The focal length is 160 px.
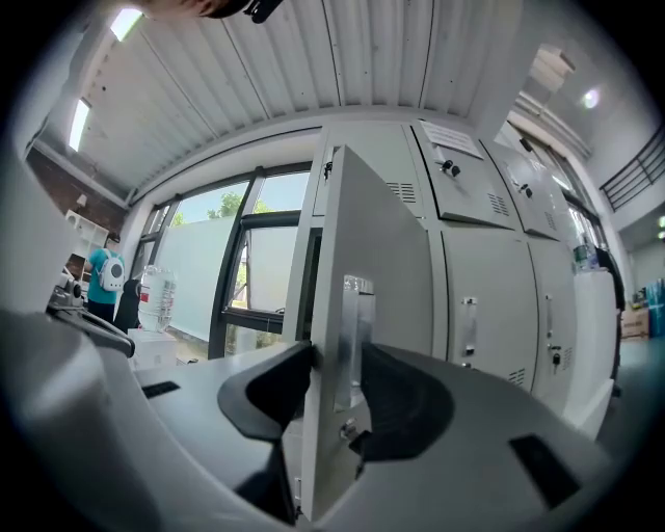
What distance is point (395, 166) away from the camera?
1.196 ft

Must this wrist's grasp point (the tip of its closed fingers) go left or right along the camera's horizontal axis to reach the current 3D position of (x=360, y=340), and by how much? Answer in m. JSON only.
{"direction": "right", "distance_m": 0.025}

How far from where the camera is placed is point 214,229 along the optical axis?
1410mm

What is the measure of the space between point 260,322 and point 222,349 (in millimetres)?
486

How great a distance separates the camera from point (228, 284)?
113.5 cm

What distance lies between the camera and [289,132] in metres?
1.170

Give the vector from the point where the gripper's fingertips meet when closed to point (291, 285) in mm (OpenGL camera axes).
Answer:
(-82, 14, -205)

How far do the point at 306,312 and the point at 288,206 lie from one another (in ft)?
4.176

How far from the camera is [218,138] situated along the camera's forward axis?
1.235 meters

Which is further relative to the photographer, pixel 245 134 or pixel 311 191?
pixel 245 134

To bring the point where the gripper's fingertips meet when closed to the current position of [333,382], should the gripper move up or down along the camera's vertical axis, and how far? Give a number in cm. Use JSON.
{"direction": "down", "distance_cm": 3.1}

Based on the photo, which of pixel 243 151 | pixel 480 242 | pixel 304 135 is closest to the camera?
pixel 480 242

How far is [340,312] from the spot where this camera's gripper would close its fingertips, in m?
0.023

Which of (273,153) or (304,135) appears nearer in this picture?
(304,135)

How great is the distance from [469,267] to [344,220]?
30.6cm

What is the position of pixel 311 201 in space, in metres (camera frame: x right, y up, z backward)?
(-0.059, 0.160, -0.366)

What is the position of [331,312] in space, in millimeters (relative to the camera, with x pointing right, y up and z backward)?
(-2, -32, -106)

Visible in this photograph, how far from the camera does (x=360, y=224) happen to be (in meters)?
0.131

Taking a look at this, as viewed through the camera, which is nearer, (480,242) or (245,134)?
(480,242)

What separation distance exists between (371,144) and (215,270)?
1565 mm

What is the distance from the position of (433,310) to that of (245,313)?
1.206 metres

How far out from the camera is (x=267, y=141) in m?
1.184

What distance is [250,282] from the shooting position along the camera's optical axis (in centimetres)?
124.6

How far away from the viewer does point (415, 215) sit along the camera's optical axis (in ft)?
1.041

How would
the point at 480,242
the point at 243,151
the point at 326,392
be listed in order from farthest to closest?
the point at 243,151, the point at 480,242, the point at 326,392

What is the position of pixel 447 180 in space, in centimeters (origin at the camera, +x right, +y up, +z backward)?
(28.0, 21.5, -31.5)

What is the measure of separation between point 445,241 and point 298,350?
339mm
